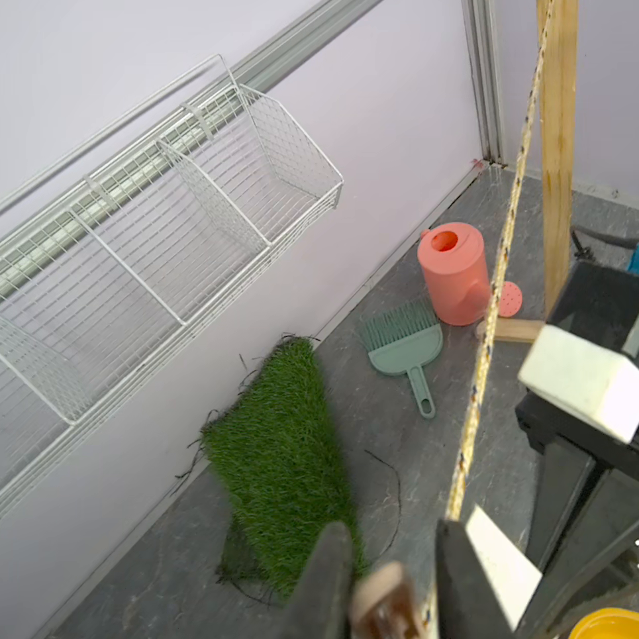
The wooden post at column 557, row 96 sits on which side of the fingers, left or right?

Right

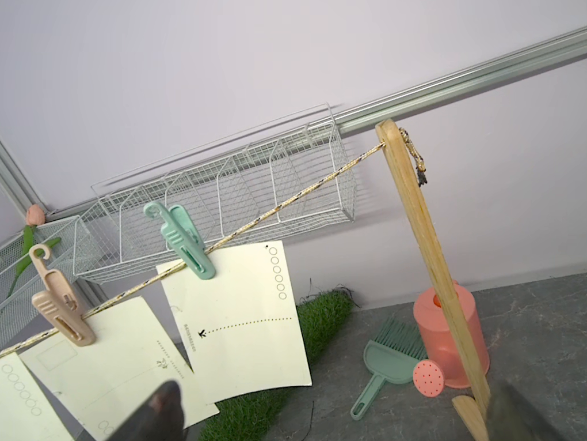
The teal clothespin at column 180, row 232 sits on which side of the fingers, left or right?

Left

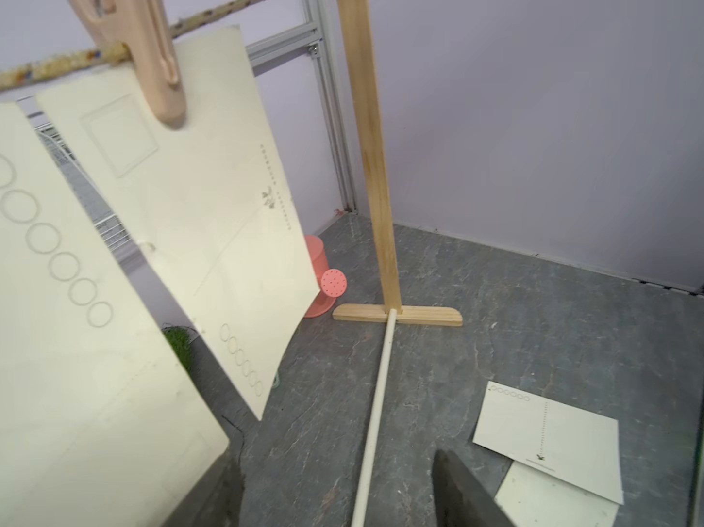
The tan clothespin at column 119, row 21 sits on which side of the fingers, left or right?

Left

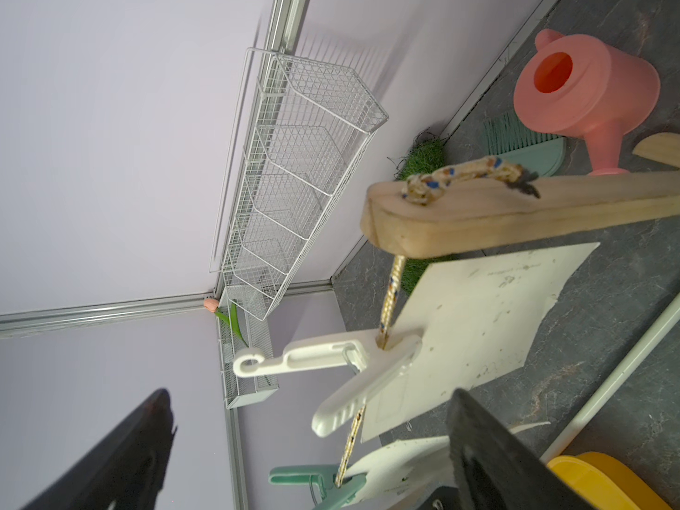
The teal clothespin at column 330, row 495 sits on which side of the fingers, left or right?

Right

